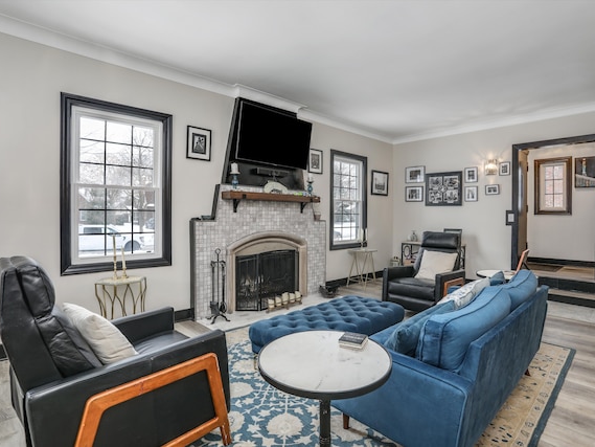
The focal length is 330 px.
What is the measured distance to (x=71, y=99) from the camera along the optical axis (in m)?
3.20

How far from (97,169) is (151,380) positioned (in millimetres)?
2662

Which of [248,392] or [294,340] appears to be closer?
[294,340]

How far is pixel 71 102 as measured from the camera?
3.21 m

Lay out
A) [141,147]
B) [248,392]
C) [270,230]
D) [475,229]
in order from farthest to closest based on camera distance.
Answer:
[475,229] > [270,230] > [141,147] > [248,392]

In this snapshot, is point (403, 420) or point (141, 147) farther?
point (141, 147)

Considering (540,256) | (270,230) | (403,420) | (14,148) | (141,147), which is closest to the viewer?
(403,420)

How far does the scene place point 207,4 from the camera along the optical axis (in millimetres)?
2596

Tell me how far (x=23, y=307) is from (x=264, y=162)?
3.45 metres

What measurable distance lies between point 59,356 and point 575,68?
5.05m

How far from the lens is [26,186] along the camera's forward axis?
119 inches

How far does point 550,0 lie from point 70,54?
4.08 m

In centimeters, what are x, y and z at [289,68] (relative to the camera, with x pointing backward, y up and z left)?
(-369, 171, 9)

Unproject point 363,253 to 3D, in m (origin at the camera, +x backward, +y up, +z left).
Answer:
(-6.12, -0.56, -1.23)

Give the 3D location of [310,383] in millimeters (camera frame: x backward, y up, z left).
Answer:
(-1327, -639, -51)

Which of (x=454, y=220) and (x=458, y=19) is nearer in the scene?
(x=458, y=19)

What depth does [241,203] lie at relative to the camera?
437 cm

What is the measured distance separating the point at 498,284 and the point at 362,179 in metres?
3.88

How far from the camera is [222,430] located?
5.97 ft

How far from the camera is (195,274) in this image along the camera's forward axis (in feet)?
13.0

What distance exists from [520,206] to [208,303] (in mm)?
4935

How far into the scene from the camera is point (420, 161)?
6377mm

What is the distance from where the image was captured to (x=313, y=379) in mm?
1362
